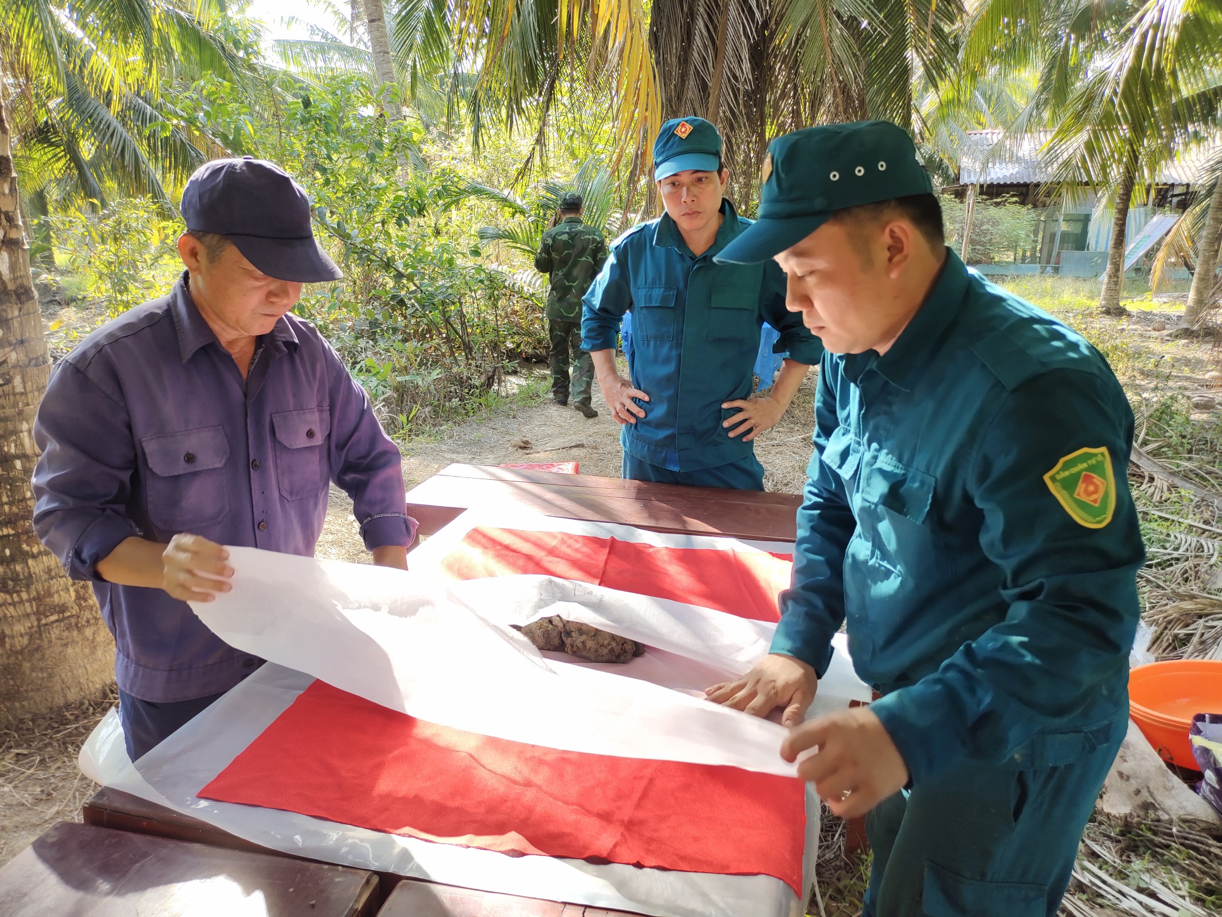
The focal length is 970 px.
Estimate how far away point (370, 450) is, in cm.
174.8
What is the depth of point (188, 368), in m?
1.51
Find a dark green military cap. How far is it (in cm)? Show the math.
Location: (826, 182)
Edge pixels: (714, 258), (909, 138)
Apparent size = √((909 - 714)² + (258 - 138)²) = 229 px
Real size ≈ 27.6 cm
Depth = focal length × real size / apparent size = 970 × 27.6 / 229 = 116.9 cm
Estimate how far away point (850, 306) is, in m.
1.21
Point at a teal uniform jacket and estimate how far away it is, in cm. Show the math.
Location: (974, 533)
Edge pixels: (948, 251), (989, 764)
Apparent size = √((989 - 948)² + (764 - 251)²) = 515 px
Real size ≈ 59.7 cm
Depth = focal length × real size / apparent size = 970 × 59.7 / 515 = 112.4 cm
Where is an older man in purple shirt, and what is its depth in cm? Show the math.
Location: (209, 445)
Edge pixels: (131, 753), (273, 166)
Apparent size = √((273 - 131)² + (753 - 166)²) = 604 px
Real size ≈ 93.0 cm
Depth = focal length × real size / apparent size = 970 × 93.0 / 604 = 149.4 cm
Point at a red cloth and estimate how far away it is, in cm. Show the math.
Location: (517, 794)
Edge pixels: (238, 754), (801, 837)
Apparent size = √((801 - 238)² + (837 - 754)²) = 569 px
Real size ≈ 76.2 cm
Depth = focal length × real size / apparent size = 970 × 76.2 / 569 = 129.9 cm
